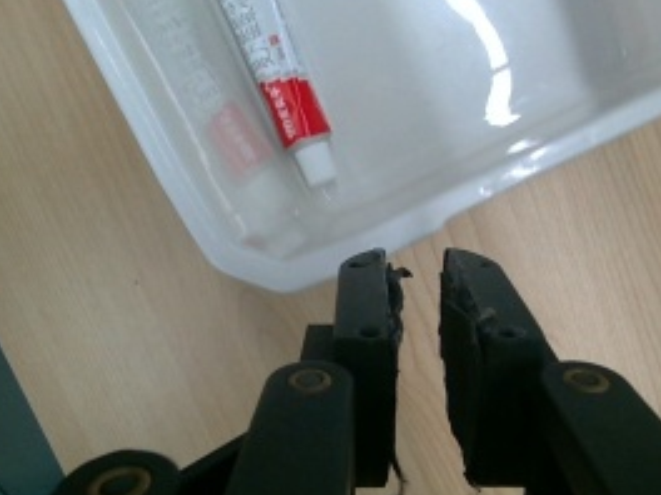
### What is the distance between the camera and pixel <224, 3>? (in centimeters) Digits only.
24.2

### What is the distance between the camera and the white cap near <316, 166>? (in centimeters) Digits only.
23.8

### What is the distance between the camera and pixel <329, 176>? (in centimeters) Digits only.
24.1

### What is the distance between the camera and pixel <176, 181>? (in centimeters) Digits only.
12.7

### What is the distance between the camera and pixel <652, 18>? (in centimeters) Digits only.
22.4

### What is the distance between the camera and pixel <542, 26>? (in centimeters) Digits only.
23.0

